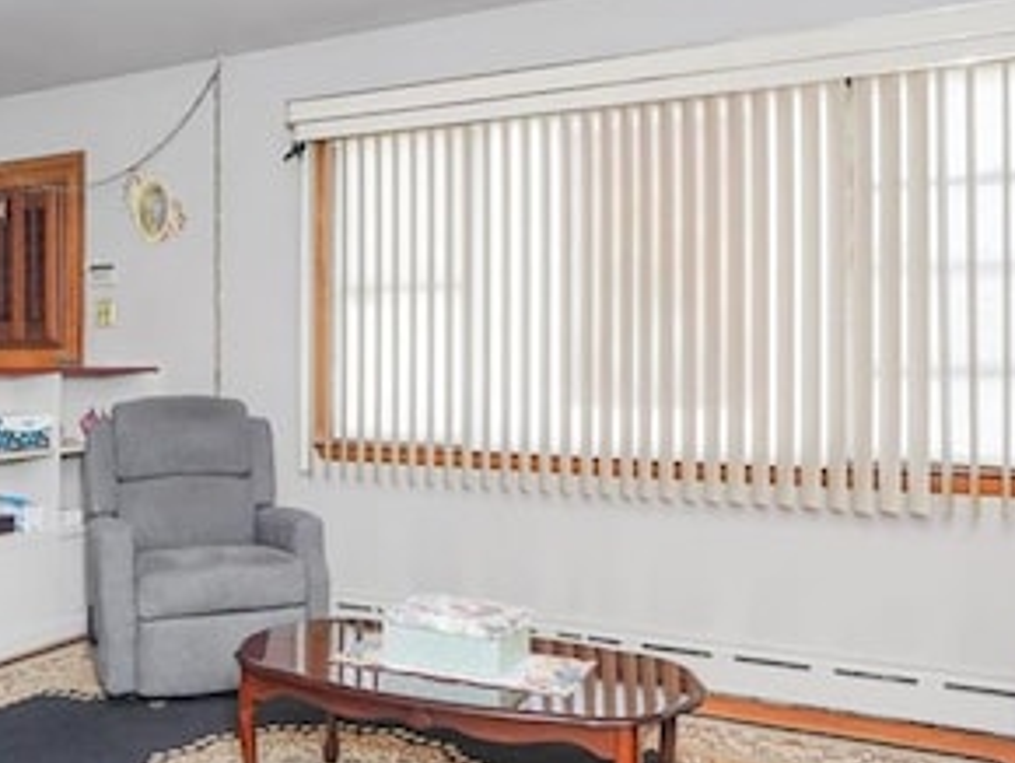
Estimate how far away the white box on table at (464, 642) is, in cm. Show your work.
Edge pixels: (380, 627), (529, 645)
Real size: about 36.2 cm
Size in pixels = sqrt((529 - 380)^2 + (645 - 627)^2) = 150 px
Focal length: about 1060 px
Depth = focal length * real size / size in pixels = 1060 * 36.2 / 150 = 255.8 cm
